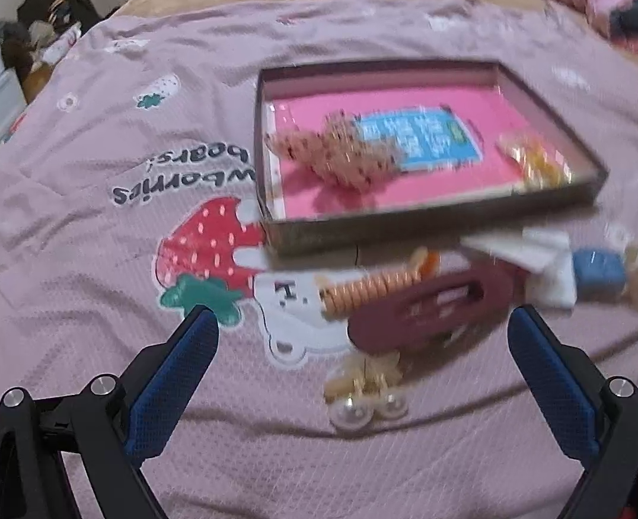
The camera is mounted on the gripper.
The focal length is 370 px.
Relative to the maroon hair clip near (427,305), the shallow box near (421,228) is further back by 2.2 inches.
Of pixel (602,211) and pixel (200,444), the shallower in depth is pixel (200,444).
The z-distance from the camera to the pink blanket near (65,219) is 11.0 inches.
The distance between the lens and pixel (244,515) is 6.1 inches.
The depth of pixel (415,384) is 7.8 inches.
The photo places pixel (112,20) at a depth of 22.5 inches.
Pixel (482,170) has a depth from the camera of 11.9 inches.
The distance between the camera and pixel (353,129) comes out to 11.9 inches.
